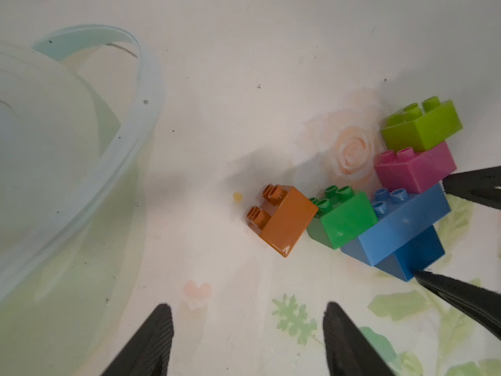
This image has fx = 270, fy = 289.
Question: How far off is the brown brick at <283, 220> from whoever took this picture, in mm? Leave out the unit.
Answer: 152

Question: Gripper pointing at the translucent round tub at <141, 102> with under 40 mm of offset from its axis?
Answer: no

Question: What lateral correction lines the TCP up with the brown brick at <283, 220>, in mm? Leave out the unit. Use signs: + is left.
Answer: -19

Question: What's the range from the camera to the translucent round tub at <141, 102>, in mm? Leave out the unit.
Answer: 168

